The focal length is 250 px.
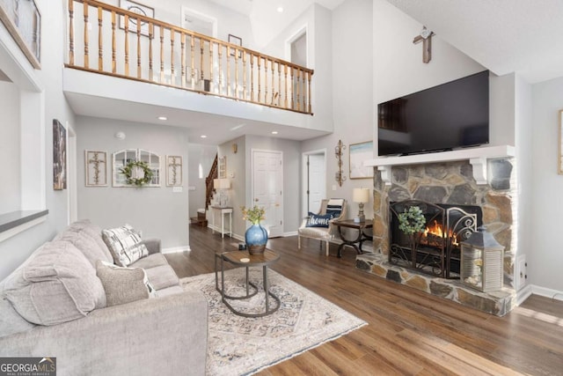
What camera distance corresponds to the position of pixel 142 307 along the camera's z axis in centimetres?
132

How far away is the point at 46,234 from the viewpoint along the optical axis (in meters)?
2.17

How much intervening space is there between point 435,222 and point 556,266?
4.01 feet

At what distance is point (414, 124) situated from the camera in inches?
135

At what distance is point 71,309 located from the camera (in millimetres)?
1157

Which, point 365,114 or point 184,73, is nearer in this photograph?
point 184,73

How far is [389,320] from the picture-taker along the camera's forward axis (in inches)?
92.6

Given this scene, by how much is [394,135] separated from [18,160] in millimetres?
4118

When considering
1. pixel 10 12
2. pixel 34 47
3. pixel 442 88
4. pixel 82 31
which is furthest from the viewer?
pixel 82 31

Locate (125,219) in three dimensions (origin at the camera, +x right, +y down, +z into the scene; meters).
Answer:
(-2.76, 0.56, 4.45)

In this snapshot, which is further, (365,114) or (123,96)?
(365,114)

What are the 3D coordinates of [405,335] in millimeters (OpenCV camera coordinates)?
(1037, 1240, 2113)

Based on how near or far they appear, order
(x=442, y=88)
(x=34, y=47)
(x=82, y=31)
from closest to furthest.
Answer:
1. (x=34, y=47)
2. (x=442, y=88)
3. (x=82, y=31)

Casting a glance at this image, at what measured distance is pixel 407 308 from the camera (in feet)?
8.48

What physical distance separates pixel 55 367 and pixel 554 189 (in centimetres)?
447

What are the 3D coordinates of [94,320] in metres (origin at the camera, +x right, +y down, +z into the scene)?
(-0.89, 0.63, 1.19)

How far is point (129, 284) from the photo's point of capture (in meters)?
1.44

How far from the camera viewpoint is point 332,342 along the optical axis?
6.67ft

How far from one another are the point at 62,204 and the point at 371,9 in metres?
5.78

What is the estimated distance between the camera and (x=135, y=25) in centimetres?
498

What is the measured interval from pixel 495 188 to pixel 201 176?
8618 mm

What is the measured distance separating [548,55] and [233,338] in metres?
3.82

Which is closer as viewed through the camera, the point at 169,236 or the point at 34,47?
the point at 34,47
